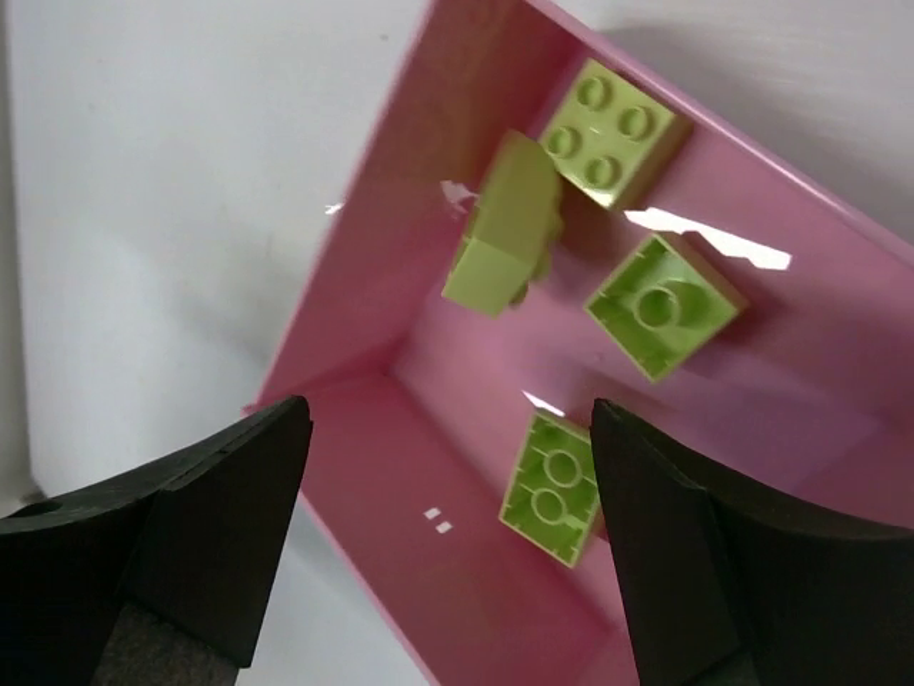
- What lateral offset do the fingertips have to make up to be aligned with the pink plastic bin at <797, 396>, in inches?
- right by 3.9in
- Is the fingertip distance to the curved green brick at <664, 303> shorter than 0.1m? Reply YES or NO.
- YES
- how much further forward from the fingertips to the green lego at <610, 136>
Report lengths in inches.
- ~2.5in
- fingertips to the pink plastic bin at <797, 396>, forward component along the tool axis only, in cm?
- ~1.0cm
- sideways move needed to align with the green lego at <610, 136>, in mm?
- right by 45mm
